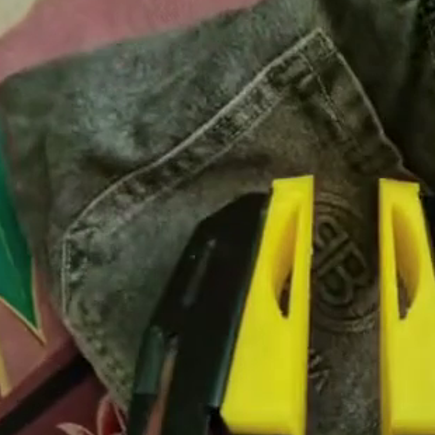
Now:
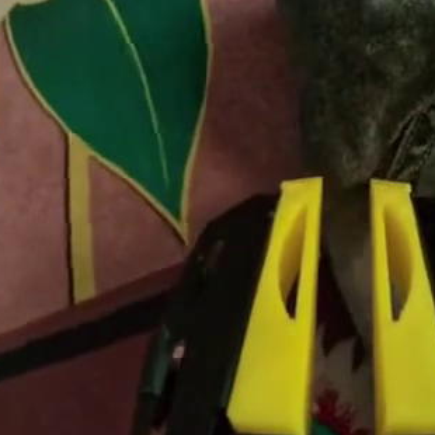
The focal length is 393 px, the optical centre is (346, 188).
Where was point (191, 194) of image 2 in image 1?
[40, 310]
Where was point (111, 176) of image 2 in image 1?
out of view
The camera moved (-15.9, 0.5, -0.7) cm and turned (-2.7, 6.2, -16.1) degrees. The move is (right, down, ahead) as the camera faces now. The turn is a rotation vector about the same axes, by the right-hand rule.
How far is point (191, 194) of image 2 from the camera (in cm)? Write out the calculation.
In image 1: (40, 310)
Lens distortion: too large to triangulate
Depth by eye ≈ 19.3 cm
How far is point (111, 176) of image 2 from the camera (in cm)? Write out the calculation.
In image 1: out of view, so can't triangulate
Depth by eye ≈ 19.0 cm
